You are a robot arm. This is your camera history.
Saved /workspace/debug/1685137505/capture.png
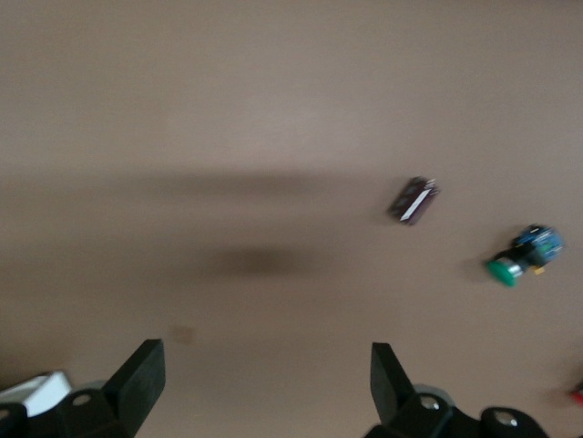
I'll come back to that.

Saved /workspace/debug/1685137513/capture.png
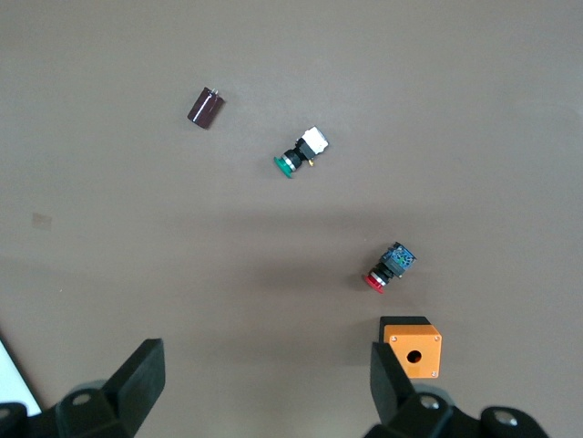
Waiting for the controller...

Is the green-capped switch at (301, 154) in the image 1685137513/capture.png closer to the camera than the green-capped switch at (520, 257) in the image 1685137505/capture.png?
no
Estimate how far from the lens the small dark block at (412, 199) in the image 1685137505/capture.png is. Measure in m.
0.393
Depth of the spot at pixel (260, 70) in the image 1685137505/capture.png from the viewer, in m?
0.380
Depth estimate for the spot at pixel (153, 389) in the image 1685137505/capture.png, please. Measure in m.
0.141
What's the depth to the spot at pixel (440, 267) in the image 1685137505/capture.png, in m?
0.432
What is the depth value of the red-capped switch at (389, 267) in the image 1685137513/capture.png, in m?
0.536
